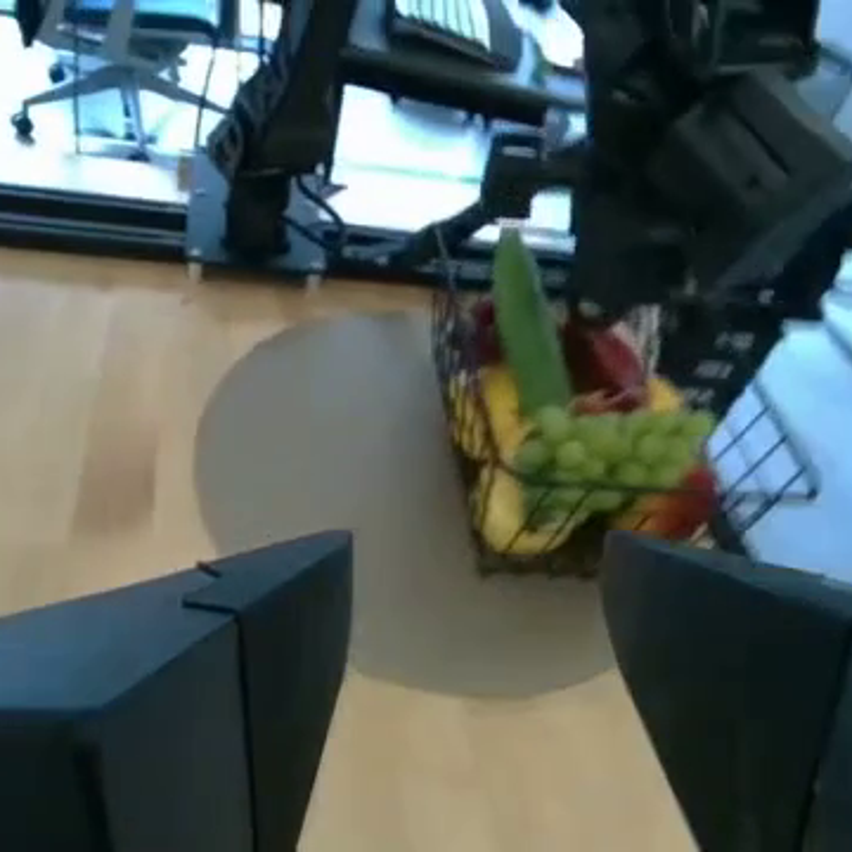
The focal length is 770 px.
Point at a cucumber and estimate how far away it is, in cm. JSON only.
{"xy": [526, 327], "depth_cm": 55.0}
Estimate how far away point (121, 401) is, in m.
0.582
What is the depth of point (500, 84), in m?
0.616
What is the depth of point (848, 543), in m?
1.802
